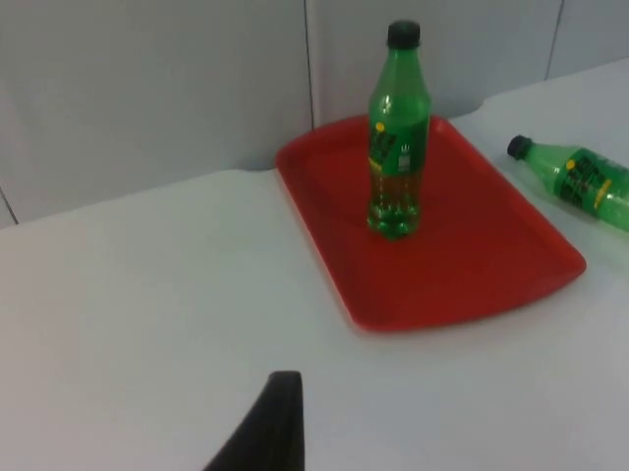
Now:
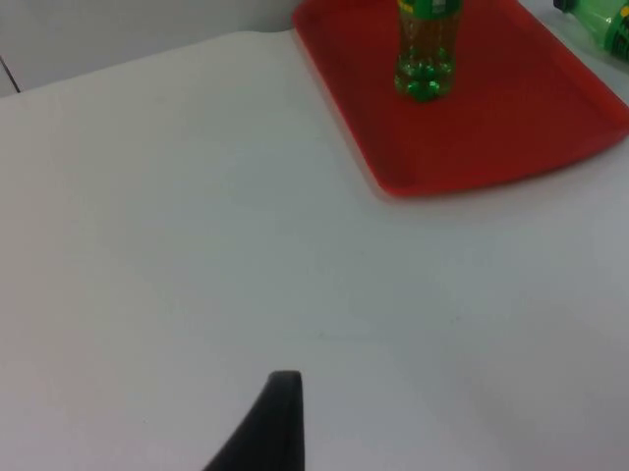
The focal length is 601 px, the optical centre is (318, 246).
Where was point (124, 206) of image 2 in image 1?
[113, 340]
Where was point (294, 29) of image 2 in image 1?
[276, 170]
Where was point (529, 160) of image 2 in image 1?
[489, 299]
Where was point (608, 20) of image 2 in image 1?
[556, 170]
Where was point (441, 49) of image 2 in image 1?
[408, 196]
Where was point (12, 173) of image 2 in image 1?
[7, 305]
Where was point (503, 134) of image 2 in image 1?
[466, 273]
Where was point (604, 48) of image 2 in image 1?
[554, 193]
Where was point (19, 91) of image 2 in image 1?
[17, 223]
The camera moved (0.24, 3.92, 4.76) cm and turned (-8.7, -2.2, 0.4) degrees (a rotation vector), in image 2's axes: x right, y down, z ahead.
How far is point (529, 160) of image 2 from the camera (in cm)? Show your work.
In image 1: (489, 299)
Lens distortion: small
Without the rotation = (489, 299) rotated by (8.7, 2.2, -0.4) degrees = (514, 206)
Parallax in y = 206 - 160 = 46 px
Pixels from centre = 206 - 246 = -40 px
Depth = (focal length * move down - pixels from centre * move ahead) / parallax = (601 * 3.92 - (-40) * 4.76) / 46 = (2355.92 - (-190.4)) / 46 = 2546.32 / 46 = 55.4 cm
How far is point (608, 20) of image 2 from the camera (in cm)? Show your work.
In image 1: (556, 170)
Lens distortion: small
Without the rotation = (556, 170) rotated by (8.7, 2.2, -0.4) degrees = (590, 71)
Parallax in y = 71 - 20 = 51 px
Pixels from centre = 71 - 246 = -175 px
Depth = (focal length * move down - pixels from centre * move ahead) / parallax = (601 * 3.92 - (-175) * 4.76) / 51 = (2355.92 - (-833)) / 51 = 3188.92 / 51 = 62.5 cm
